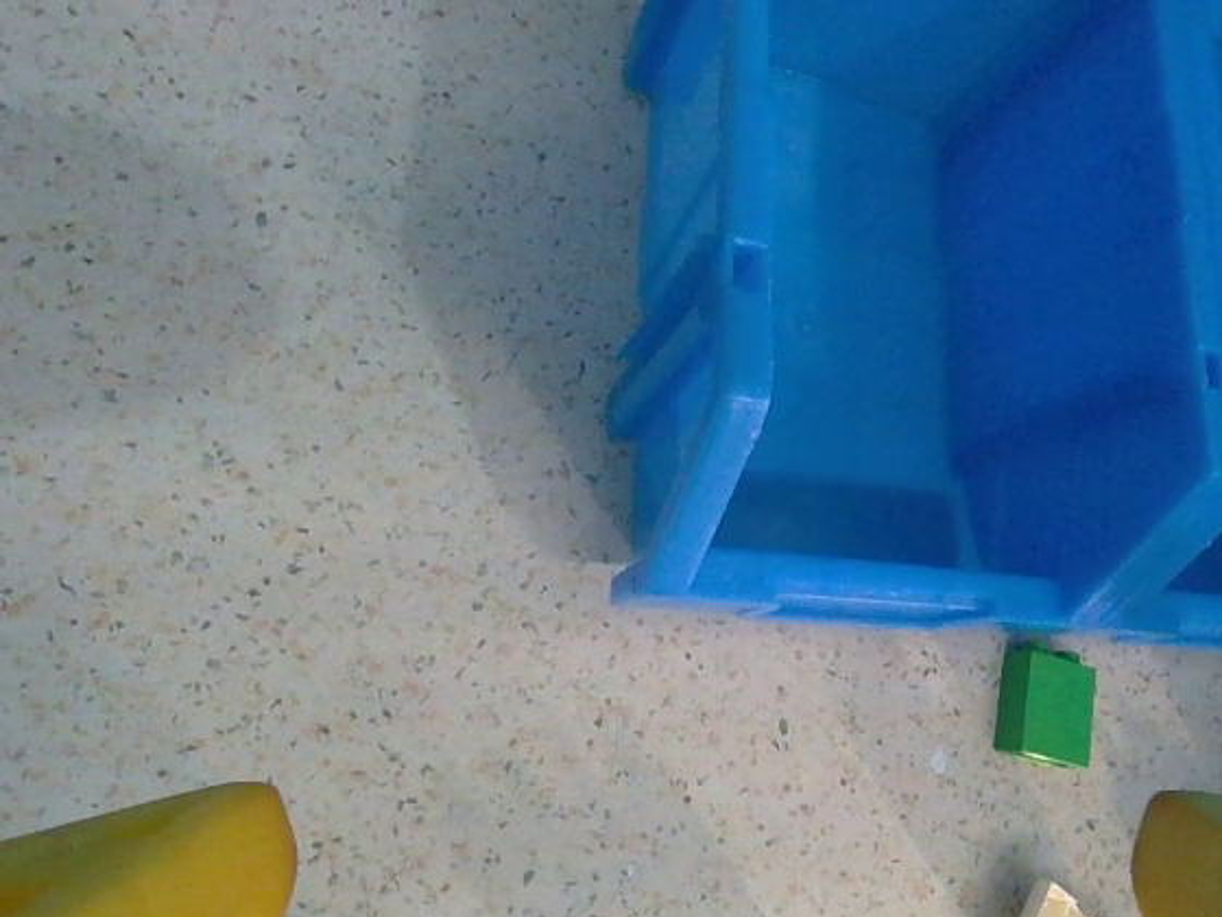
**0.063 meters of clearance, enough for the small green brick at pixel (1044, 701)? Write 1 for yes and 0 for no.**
1

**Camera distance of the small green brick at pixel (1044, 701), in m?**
0.312

